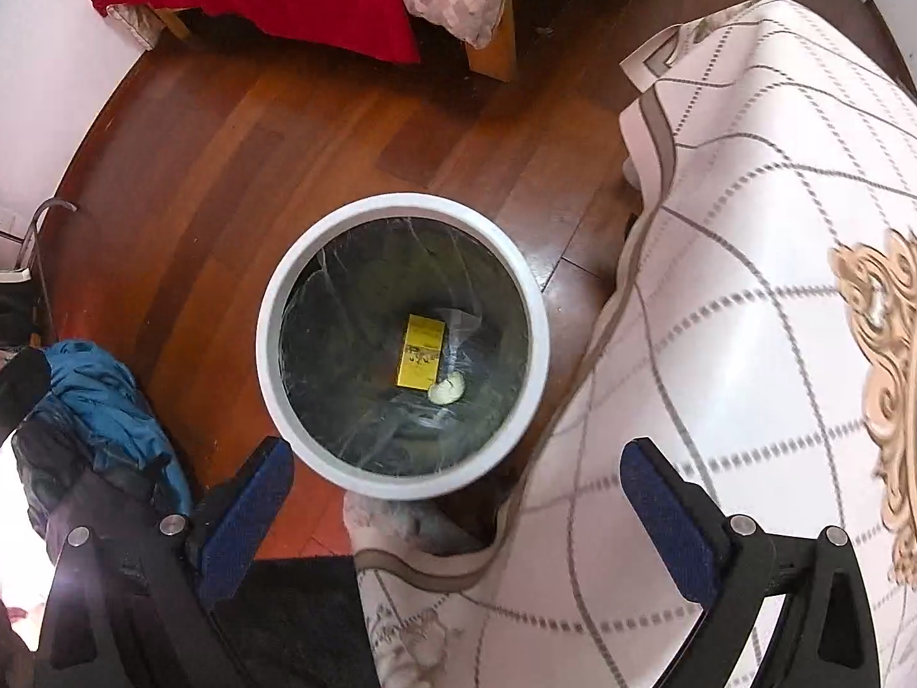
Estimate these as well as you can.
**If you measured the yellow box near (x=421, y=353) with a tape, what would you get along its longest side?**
9.9 centimeters

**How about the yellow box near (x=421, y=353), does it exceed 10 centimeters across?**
No

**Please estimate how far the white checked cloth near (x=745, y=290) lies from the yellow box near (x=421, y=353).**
45.3 centimeters

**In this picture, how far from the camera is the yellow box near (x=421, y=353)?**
53.6 centimeters

